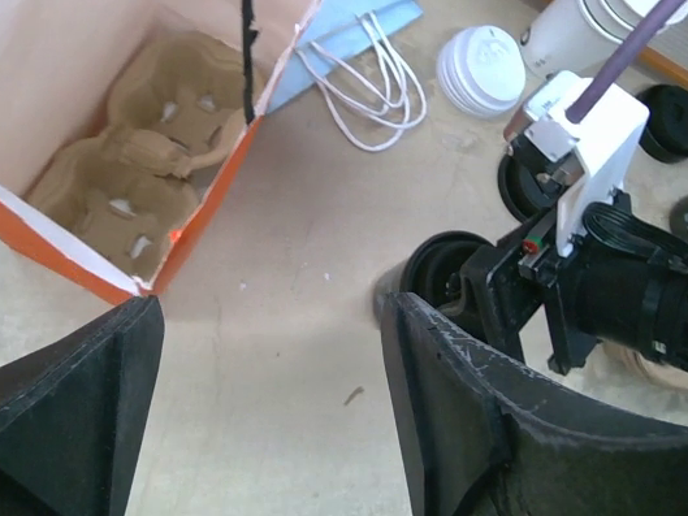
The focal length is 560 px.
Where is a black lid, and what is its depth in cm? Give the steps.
Position in the image: (675, 133)
Edge pixels: (671, 85), (675, 162)
Size in the image = √((675 - 671)² + (162 - 85)²) = 77 px
Physical size ≈ 8.4 cm
Depth = focal length × physical size / size in the image = 560 × 8.4 / 77 = 61.1 cm
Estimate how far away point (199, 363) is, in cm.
42.6
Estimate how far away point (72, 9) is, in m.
0.30
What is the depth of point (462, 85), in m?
0.53
